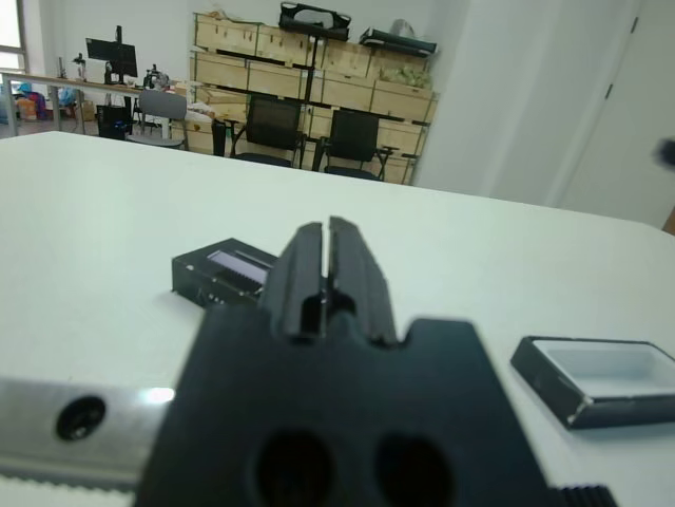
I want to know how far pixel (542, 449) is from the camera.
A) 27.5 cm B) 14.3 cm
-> B
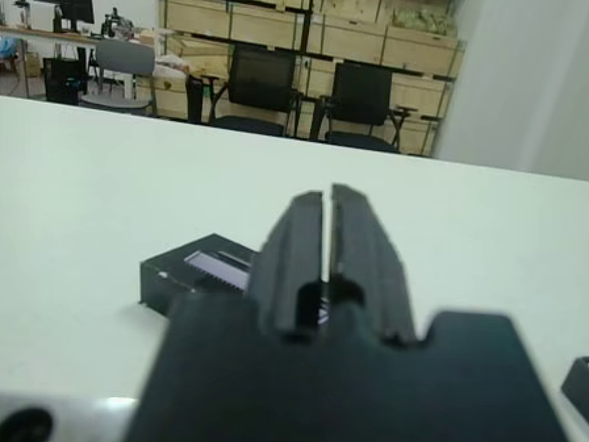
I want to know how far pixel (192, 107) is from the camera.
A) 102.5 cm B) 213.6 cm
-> B
